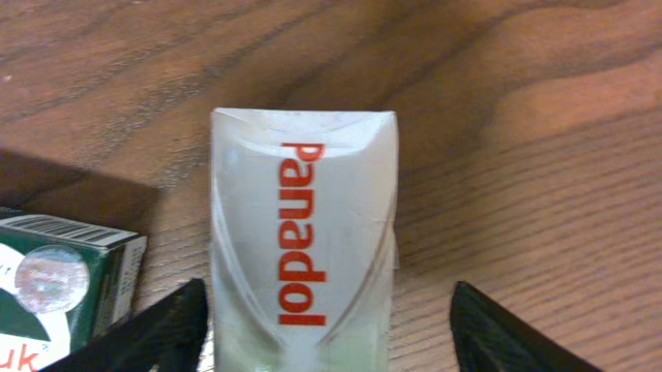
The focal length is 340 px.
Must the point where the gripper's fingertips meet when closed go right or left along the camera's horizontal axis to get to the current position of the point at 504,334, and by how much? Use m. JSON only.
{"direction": "right", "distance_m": 0.036}

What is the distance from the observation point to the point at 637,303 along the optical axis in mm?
117

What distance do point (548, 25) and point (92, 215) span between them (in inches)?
6.54

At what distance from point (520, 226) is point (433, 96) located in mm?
54

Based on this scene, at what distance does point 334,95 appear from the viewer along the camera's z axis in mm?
111

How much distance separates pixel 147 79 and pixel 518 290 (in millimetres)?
145

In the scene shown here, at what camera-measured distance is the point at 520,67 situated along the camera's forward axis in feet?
0.37

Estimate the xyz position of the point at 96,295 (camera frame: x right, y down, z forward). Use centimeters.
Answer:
(-6.1, 2.9, 8.8)

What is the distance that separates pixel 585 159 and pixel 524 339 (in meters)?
0.08

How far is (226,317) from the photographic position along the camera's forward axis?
83mm

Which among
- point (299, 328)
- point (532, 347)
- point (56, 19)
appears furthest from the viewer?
point (56, 19)

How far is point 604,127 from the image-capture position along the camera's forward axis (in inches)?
4.52

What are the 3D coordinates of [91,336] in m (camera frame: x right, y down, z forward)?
(-0.064, 0.041, 0.090)

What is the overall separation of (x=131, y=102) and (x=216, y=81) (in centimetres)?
2.9

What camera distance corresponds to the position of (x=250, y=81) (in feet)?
0.36

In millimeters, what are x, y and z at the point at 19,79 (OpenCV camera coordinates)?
(-100, -34, 108)

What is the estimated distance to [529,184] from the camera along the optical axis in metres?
0.12

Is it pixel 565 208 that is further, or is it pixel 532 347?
pixel 565 208

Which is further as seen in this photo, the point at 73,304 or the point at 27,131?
the point at 27,131

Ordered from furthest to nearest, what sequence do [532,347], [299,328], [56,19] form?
[56,19] → [299,328] → [532,347]

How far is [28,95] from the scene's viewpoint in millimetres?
108

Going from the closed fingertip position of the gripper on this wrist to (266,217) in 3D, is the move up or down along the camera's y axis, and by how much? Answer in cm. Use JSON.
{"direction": "up", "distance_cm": 2.7}

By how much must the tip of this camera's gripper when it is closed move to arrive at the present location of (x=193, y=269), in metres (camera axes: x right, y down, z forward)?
(-0.045, -0.007, 0.017)

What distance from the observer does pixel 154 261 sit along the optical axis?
11.1 centimetres

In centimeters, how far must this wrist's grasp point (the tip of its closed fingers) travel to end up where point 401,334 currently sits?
3.6

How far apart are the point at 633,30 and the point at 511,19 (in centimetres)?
4.3
